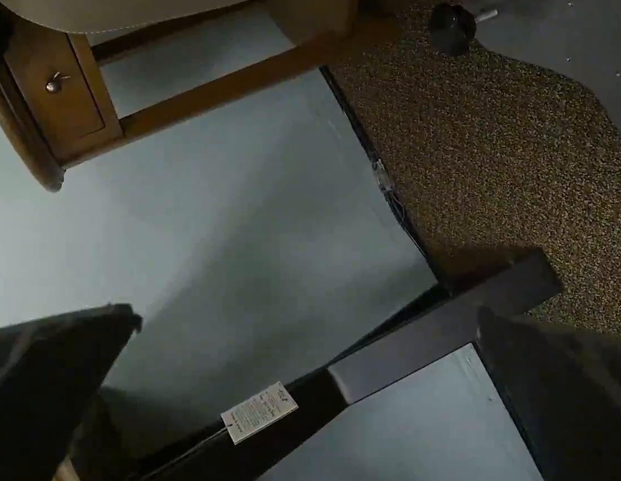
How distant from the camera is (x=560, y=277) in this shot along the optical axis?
33.70 inches

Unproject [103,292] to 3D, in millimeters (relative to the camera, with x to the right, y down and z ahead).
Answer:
(-404, 107, 1058)

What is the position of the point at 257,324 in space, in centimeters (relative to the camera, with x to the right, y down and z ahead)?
(-10.6, 17.2, 111.9)

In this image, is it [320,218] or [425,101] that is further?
[320,218]

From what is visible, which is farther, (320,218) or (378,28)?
(320,218)

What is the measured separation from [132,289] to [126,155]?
0.278 meters

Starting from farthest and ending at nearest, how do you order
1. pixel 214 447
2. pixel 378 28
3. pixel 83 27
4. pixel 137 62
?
pixel 137 62
pixel 378 28
pixel 214 447
pixel 83 27

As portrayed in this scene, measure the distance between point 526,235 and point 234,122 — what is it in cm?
65.1

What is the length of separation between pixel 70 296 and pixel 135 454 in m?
0.323

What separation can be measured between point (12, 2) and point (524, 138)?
0.678m

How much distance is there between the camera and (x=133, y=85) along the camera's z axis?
1.103 meters

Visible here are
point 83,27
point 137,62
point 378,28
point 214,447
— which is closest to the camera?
point 83,27

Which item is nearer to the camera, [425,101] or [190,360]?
[425,101]

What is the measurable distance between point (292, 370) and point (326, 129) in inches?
20.85

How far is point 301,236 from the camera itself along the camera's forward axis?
117.2 centimetres

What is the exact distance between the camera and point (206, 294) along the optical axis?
1.105 m

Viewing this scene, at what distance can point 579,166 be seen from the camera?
0.709 meters

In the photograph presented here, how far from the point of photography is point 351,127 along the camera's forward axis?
1.241m

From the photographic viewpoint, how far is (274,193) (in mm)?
1173

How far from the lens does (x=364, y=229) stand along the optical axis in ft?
3.958

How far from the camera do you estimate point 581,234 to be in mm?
767

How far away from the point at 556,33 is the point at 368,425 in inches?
33.49

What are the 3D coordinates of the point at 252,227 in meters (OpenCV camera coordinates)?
(-0.123, -0.025, 1.148)
